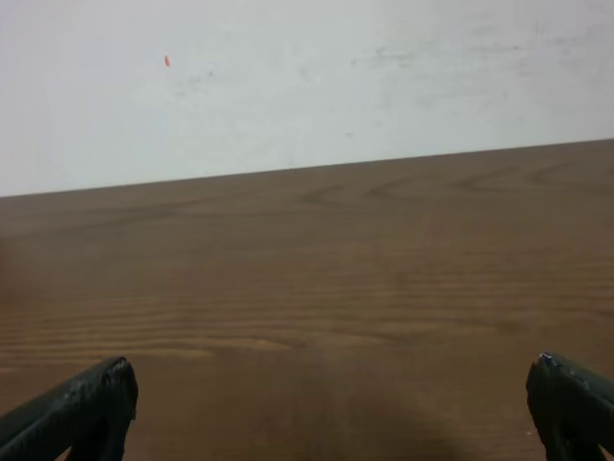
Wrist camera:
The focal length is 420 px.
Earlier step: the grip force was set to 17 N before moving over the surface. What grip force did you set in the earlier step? You set the grip force to 17 N.
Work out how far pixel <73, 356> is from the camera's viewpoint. About 34.7 centimetres.
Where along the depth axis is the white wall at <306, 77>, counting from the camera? About 55.9 centimetres.
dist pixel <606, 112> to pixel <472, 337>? About 46.6 centimetres.
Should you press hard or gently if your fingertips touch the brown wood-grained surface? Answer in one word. Gently
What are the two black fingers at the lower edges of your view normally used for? They are normally used for gripping and holding objects.
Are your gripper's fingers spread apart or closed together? Your gripper's fingers are spread apart.
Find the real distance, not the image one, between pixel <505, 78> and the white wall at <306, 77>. About 27.1 centimetres.
